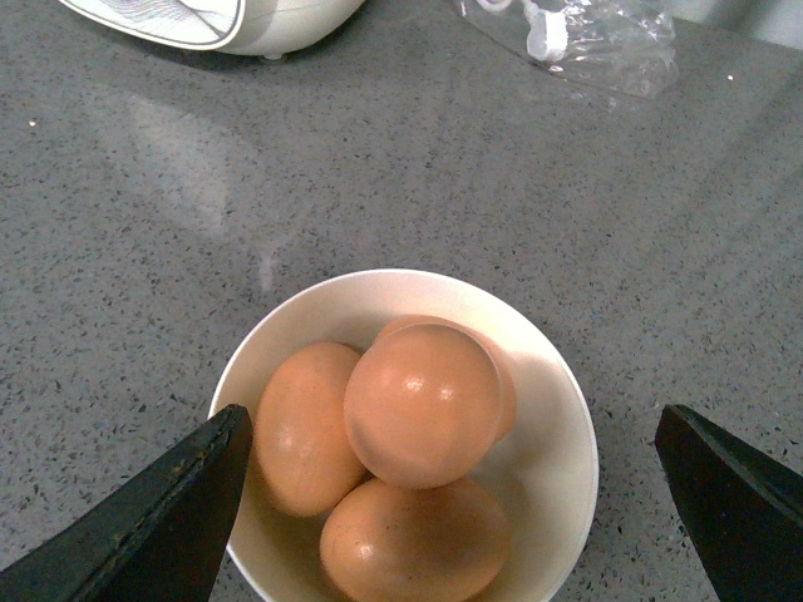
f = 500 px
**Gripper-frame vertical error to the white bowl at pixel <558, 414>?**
4.3 centimeters down

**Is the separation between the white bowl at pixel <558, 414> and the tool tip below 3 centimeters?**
no

